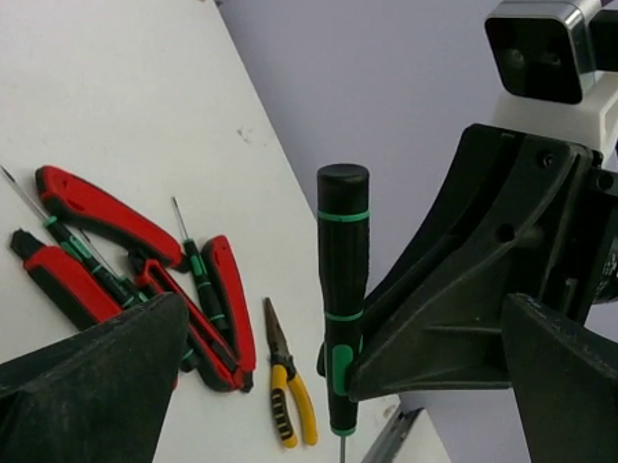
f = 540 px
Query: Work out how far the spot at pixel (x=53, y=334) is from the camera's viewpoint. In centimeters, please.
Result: 38.7
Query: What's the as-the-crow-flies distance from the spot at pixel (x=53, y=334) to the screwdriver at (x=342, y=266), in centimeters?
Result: 30.1
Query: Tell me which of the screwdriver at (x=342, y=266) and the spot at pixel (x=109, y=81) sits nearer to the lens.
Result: screwdriver at (x=342, y=266)
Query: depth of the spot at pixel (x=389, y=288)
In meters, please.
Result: 0.197
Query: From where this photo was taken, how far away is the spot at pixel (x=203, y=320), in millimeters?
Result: 493
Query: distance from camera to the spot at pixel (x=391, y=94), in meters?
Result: 0.804
